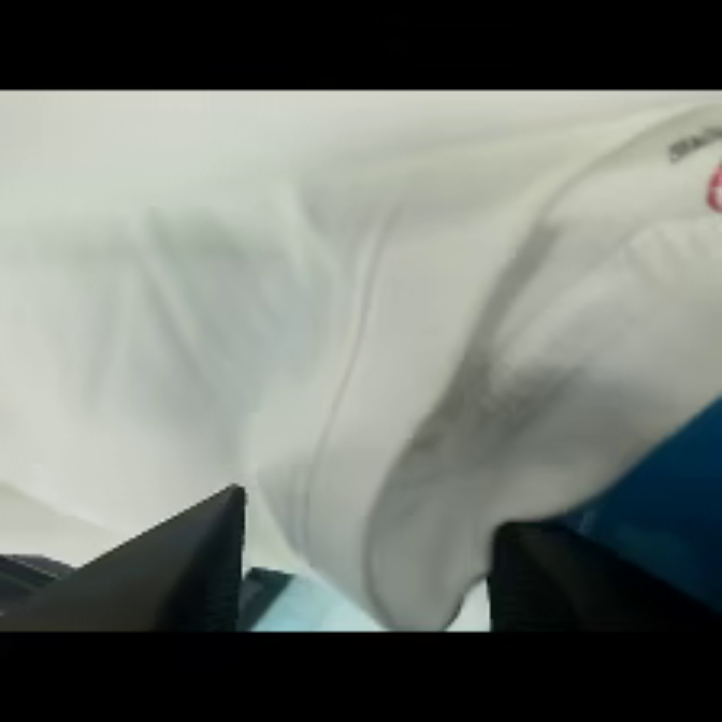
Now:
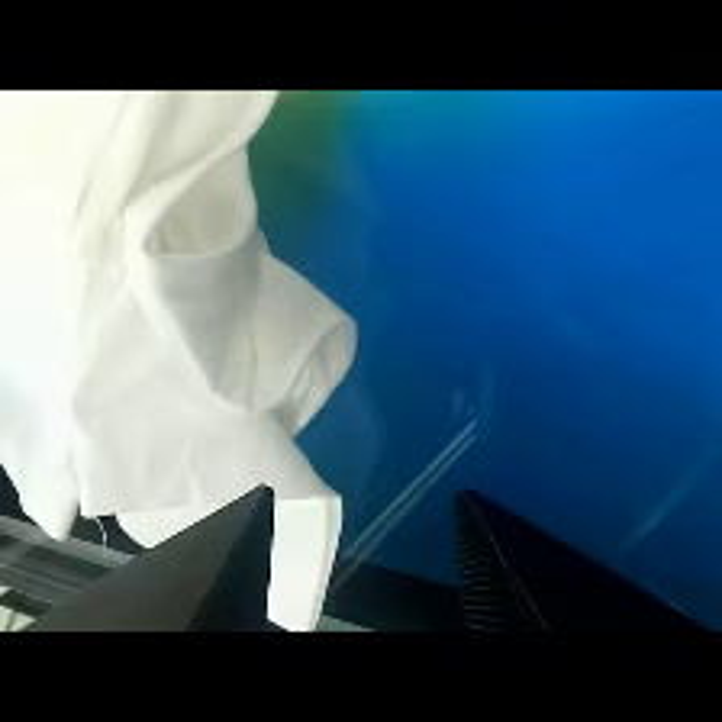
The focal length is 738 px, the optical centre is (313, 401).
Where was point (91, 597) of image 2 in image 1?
on the gripper
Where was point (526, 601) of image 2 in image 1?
on the gripper
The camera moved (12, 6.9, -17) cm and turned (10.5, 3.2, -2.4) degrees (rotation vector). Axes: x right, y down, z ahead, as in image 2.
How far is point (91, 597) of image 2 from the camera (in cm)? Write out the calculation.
Same point in image 1: it moves with the camera, so can't triangulate
Estimated depth ≈ 11.1 cm
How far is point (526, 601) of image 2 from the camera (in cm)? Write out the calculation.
Same point in image 1: it moves with the camera, so can't triangulate
Estimated depth ≈ 12.3 cm
